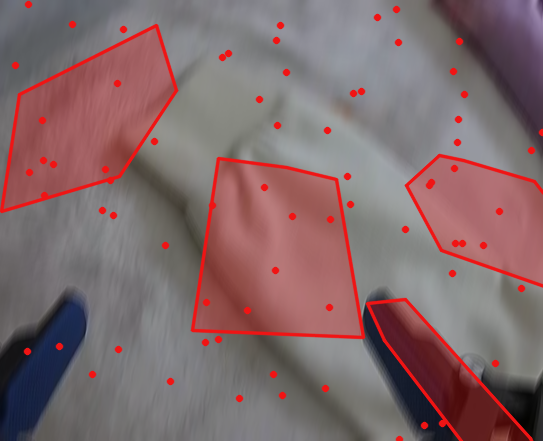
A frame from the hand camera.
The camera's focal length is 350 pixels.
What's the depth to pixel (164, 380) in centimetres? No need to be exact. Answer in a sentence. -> Pixel (164, 380) appears at a camera distance of 17 centimeters.
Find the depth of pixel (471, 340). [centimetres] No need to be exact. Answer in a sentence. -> The distance between the lens and pixel (471, 340) is 24 centimeters.
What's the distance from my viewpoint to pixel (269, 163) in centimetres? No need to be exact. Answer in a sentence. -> Along the camera's viewing axis, pixel (269, 163) is 22 centimeters out.
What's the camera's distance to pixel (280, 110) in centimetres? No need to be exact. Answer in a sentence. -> The estimated depth of pixel (280, 110) from the camera is 23 centimeters.
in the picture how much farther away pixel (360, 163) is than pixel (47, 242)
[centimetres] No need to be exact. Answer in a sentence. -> The additional distance from the camera to pixel (360, 163), beyond pixel (47, 242), is 8 centimeters.
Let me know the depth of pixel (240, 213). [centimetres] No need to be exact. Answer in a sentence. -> The depth of pixel (240, 213) is 20 centimeters.
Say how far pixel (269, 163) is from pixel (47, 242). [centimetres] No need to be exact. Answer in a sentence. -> The vector from pixel (269, 163) to pixel (47, 242) has a length of 14 centimeters.
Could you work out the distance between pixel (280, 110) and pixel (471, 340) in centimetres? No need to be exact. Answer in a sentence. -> The actual distance between pixel (280, 110) and pixel (471, 340) is close to 24 centimeters.
